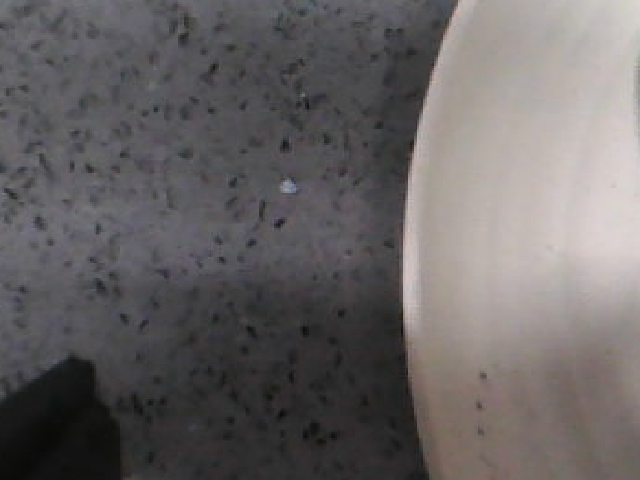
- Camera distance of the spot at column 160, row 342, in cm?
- About 17.0 centimeters.
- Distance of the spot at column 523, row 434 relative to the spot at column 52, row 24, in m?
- 0.115 meters
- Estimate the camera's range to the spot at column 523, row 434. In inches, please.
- I'd estimate 6.1 inches.
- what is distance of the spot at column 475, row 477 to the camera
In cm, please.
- Depth: 14.5 centimeters.
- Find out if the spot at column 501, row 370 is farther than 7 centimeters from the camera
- Yes
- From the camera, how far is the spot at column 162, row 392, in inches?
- 6.7 inches, roughly.
